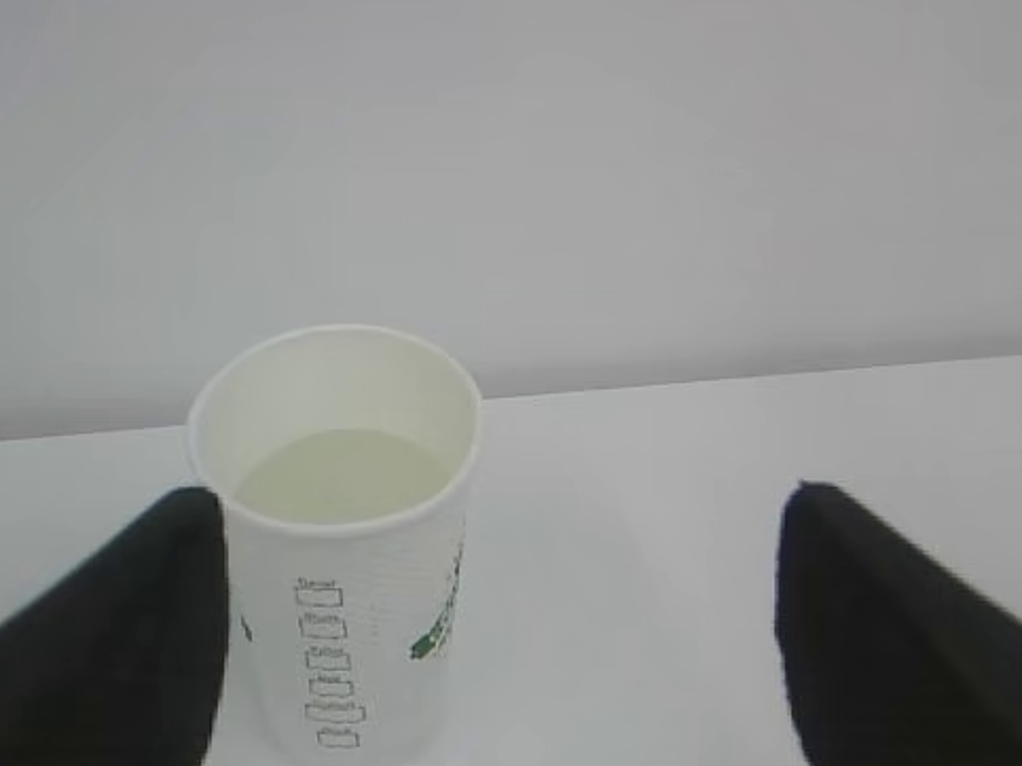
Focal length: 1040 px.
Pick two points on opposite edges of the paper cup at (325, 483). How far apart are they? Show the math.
Actual size ≈ 13.0 cm
Edges: (288, 755), (348, 326)
Apparent size = √((348 − 288)² + (755 − 326)²) = 433 px
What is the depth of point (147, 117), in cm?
39.8
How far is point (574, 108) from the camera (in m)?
0.426
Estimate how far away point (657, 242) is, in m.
0.473
